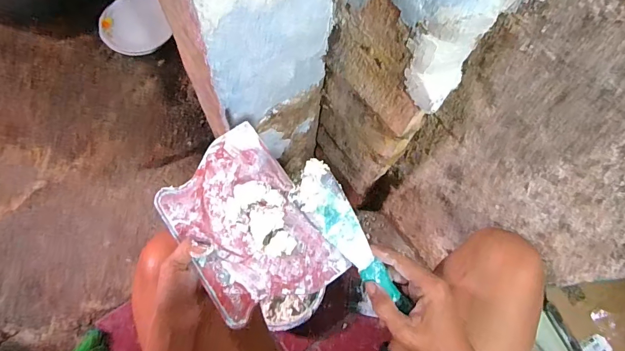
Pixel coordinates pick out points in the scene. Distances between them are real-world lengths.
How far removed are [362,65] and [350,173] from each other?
12.81 inches

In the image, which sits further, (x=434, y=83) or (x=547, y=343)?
(x=547, y=343)

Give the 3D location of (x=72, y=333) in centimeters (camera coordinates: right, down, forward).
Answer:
(-48.9, 32.3, 79.1)

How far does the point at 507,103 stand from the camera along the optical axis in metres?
0.422

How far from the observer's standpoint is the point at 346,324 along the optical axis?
0.833 m

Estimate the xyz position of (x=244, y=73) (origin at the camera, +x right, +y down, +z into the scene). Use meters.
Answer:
(-0.089, -0.132, 0.505)

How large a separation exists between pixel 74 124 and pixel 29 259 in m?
0.353

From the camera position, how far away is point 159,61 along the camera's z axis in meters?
1.122

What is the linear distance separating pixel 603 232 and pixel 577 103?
0.152 meters

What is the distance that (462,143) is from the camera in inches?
20.58

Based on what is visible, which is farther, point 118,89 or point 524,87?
point 118,89

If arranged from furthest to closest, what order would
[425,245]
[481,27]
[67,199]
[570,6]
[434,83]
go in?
1. [67,199]
2. [425,245]
3. [434,83]
4. [481,27]
5. [570,6]

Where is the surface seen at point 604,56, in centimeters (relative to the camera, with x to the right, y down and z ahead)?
(23.5, -9.5, 31.1)

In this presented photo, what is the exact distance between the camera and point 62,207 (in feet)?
2.929

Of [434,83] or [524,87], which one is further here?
[434,83]

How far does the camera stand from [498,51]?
1.285 feet

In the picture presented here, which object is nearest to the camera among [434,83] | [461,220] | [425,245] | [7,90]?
[434,83]

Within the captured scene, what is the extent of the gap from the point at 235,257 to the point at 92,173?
68.9 cm

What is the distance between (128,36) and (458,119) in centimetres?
97.1

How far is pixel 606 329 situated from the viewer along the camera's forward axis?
3.251 ft

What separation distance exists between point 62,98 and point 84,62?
4.89 inches

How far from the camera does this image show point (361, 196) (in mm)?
851

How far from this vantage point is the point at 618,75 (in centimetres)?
31.0
